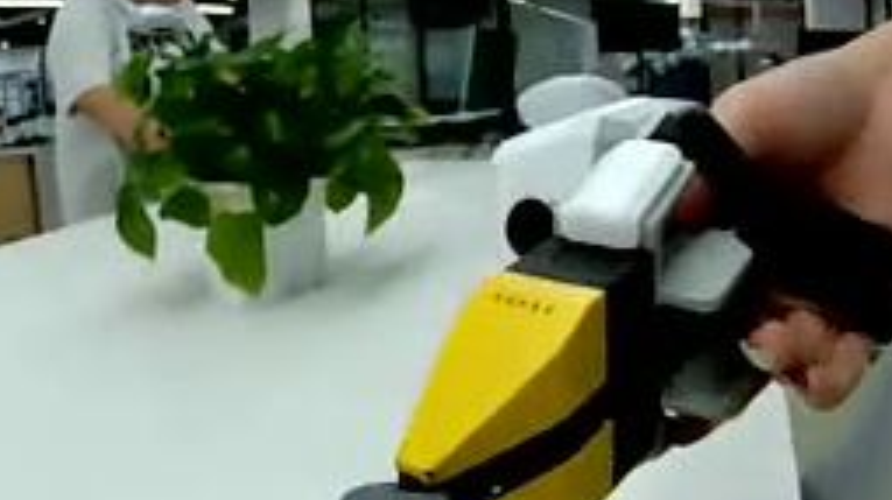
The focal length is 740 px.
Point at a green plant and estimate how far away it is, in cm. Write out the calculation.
Position in the image: (281, 120)
Endpoints: (128, 179), (385, 145)
Size in pixels = √((385 − 128)² + (179 − 145)²) = 259 px
True size ≈ 27.1 cm
Depth = focal length × true size / size in pixels = 740 × 27.1 / 259 = 77.4 cm
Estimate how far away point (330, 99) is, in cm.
73.8
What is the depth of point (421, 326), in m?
0.672
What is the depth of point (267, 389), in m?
0.546
